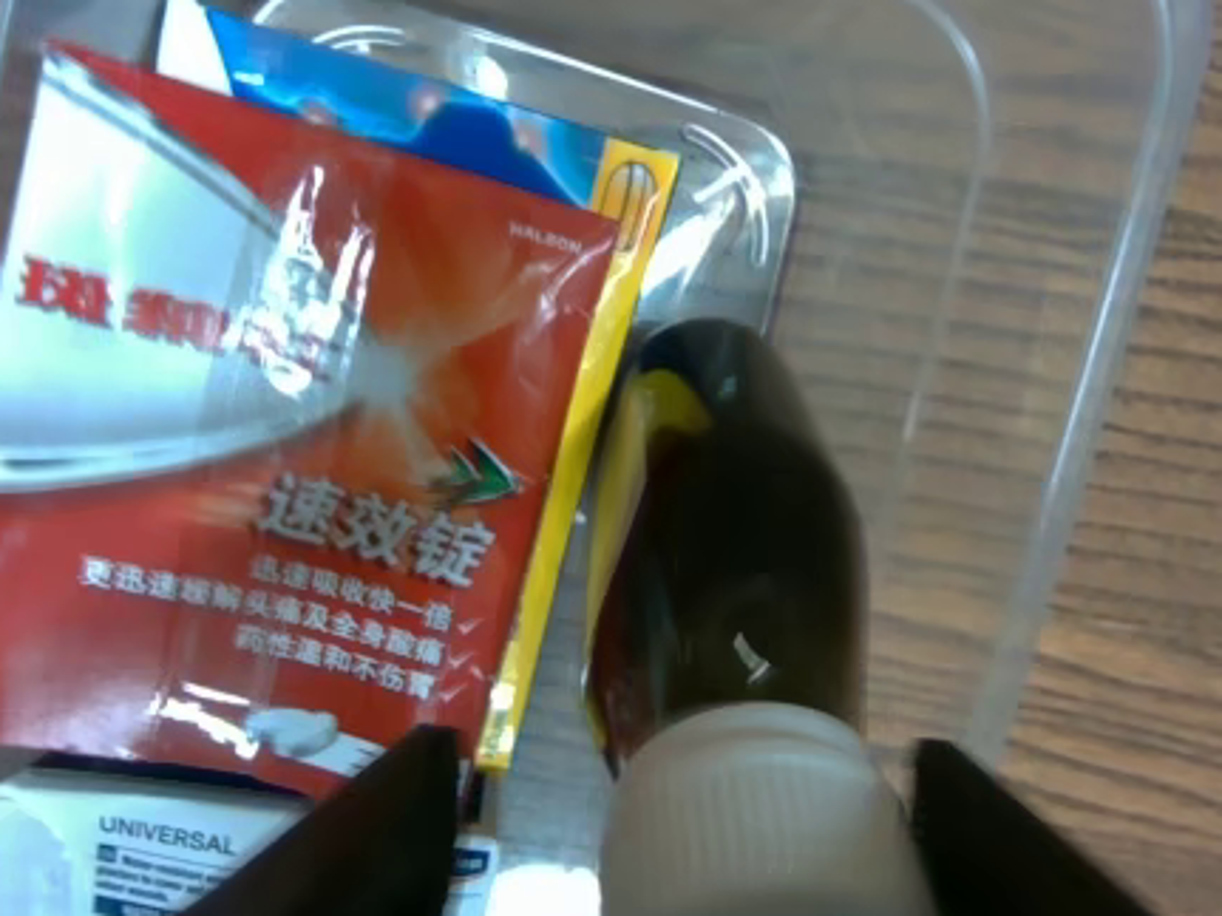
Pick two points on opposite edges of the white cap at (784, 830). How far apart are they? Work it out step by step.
True span: about 2.5 cm
Edge pixels: (608, 830), (905, 830)
Span in the image = 905 - 608 = 297 px
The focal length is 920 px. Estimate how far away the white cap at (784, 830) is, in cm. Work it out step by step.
Distance = focal length * true span / span in the image = 920 * 2.5 / 297 = 7.7 cm
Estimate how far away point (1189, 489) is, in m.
0.221
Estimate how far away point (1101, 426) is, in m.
0.214
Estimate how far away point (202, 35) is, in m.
0.135
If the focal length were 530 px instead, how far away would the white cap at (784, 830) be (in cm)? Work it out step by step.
Distance = focal length * true span / span in the image = 530 * 2.5 / 297 = 4.5 cm
